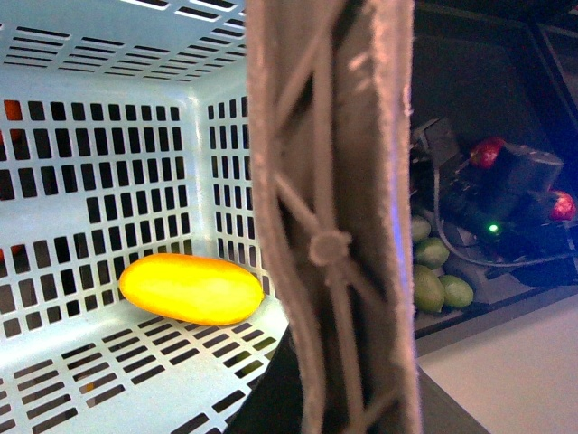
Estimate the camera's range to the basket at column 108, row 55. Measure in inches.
8.6 inches.
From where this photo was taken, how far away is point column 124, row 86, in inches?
11.0 inches.
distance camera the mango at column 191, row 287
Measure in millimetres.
286 millimetres.
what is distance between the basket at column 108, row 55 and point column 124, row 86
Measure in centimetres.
6.3 centimetres.
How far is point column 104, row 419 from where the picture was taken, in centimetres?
22.5 centimetres.
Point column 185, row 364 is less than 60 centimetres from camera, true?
Yes.
